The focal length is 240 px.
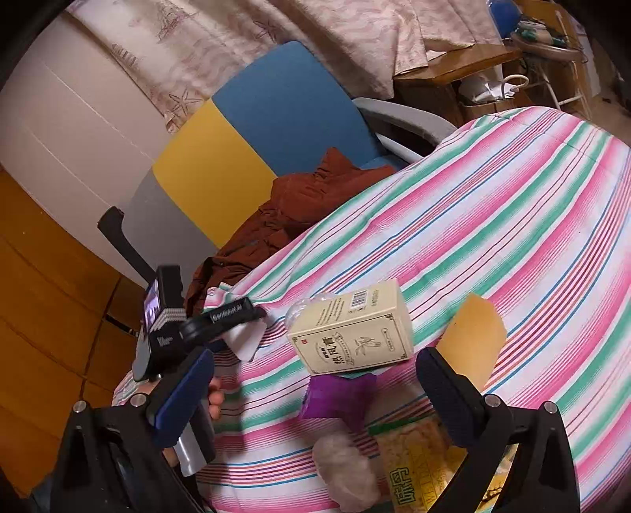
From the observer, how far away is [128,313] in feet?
3.80

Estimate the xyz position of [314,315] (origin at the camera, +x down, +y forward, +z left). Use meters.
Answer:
(0.033, 0.213, 0.000)

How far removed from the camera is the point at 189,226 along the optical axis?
86.6cm

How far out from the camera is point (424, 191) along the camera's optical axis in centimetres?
27.8

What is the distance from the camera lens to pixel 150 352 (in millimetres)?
160

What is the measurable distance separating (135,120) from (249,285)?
1.08 m

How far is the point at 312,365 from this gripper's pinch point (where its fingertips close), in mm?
88

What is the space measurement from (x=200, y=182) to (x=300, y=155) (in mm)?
379

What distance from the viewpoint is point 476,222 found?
8.55 inches

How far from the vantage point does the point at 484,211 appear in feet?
0.71

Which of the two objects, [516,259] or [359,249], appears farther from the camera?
[359,249]

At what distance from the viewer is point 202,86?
26.80 inches

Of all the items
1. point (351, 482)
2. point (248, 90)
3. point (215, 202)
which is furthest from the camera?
point (215, 202)

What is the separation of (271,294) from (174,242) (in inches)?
30.95

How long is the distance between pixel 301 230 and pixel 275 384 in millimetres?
257

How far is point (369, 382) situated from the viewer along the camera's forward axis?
0.20 m

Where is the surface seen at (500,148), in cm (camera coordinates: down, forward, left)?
(-18.3, 23.3, -26.4)

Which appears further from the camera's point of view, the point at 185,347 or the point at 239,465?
the point at 239,465

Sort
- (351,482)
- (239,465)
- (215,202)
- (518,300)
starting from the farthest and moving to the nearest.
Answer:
(215,202) → (239,465) → (518,300) → (351,482)

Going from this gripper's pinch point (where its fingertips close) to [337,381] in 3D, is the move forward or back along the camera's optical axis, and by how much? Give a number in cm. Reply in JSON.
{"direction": "forward", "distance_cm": 7.0}

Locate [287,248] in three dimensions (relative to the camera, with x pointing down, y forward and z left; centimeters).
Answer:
(-4.6, 38.6, 4.3)

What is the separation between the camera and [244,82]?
1.981ft

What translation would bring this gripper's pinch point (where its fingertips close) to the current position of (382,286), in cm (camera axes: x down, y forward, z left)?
(-2.9, 6.9, -5.5)

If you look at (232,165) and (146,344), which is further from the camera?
(232,165)

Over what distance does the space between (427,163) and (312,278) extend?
0.23 metres

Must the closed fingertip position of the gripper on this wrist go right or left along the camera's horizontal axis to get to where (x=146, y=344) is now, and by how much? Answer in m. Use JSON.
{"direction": "left", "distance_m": 0.142}

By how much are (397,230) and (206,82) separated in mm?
990
